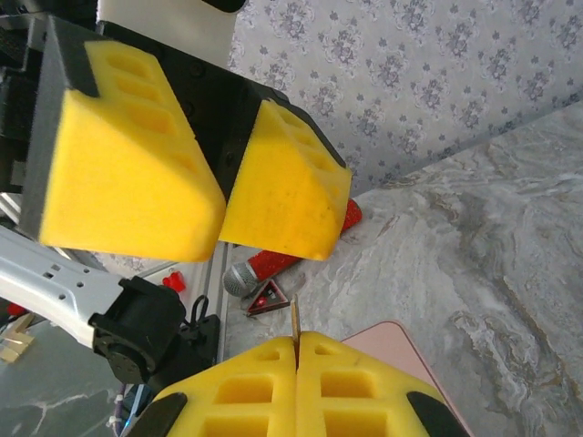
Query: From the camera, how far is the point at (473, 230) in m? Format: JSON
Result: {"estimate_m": 0.444}
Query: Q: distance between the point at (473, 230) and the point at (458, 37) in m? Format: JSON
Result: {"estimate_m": 0.327}
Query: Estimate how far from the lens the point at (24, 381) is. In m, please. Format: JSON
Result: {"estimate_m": 0.585}
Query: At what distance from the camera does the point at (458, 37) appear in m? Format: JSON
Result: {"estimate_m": 0.560}
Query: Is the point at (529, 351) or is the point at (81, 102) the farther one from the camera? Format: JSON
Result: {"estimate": "point at (529, 351)"}
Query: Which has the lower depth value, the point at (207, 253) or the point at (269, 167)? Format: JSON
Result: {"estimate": "point at (207, 253)"}
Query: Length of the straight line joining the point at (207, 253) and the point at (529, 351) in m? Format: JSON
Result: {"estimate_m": 0.338}
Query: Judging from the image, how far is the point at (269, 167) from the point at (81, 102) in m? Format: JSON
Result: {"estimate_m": 0.061}
